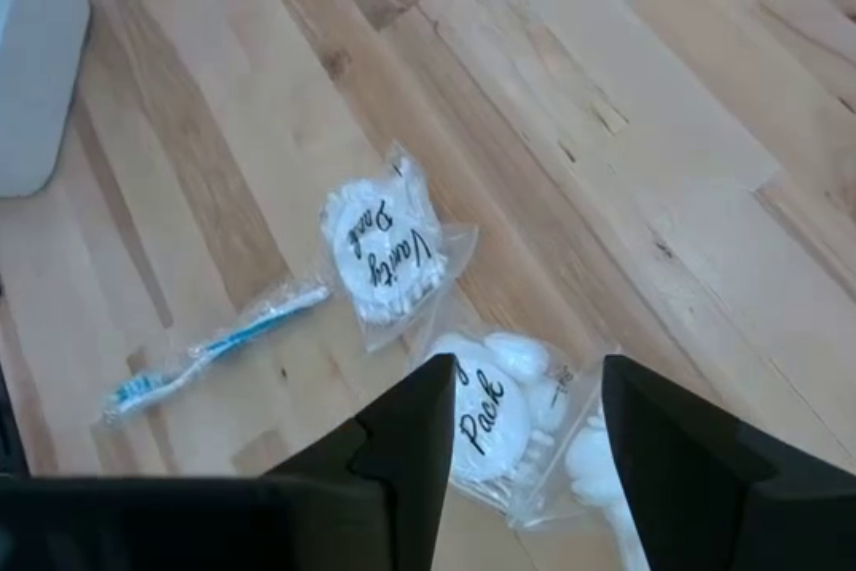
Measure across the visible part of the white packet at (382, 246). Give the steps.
Real size ~ 8.2 cm
Endpoints: (334, 192), (430, 298)
Apparent size = sqrt((430 - 334)**2 + (298 - 192)**2) = 143 px
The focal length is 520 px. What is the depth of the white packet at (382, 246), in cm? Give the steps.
Distance from the camera = focal length * real size / apparent size = 520 * 8.2 / 143 = 29.8 cm
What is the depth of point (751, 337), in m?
0.255
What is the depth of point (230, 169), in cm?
35.8
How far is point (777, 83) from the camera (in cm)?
27.6
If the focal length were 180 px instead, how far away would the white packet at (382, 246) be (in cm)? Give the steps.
Distance from the camera = focal length * real size / apparent size = 180 * 8.2 / 143 = 10.3 cm
